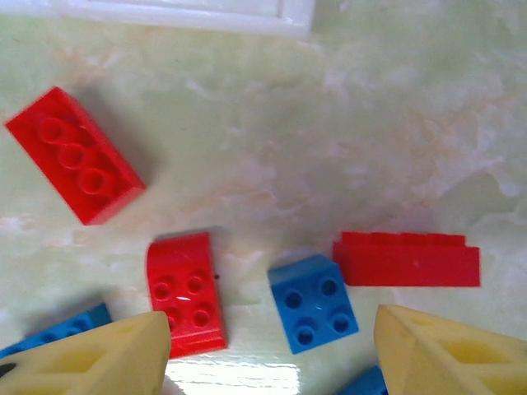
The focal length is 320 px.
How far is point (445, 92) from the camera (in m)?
0.187
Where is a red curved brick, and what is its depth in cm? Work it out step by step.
Pixel: (184, 292)
Opposite edges: (174, 237), (195, 354)
Span in pixels = √((195 − 174)² + (354 − 237)²) = 119 px
Actual span ≈ 6.1 cm
Depth = focal length × actual span / span in pixels = 320 × 6.1 / 119 = 16.4 cm
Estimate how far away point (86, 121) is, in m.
0.157
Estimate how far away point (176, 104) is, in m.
0.181
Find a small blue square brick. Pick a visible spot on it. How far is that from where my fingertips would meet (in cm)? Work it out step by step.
Where the fingertips would meet: at (271, 323), depth ≈ 9.3 cm
Small blue square brick: at (313, 302), depth ≈ 14.1 cm
Forward = object depth − fingertip depth = 14.1 − 9.3 = 4.8 cm
Right of the fingertips ≈ 1.9 cm
Down from the fingertips ≈ 0.9 cm
Straight-line distance = √(forward² + right² + down²) = √(4.8² + 1.9² + 0.9²) = 5.2 cm
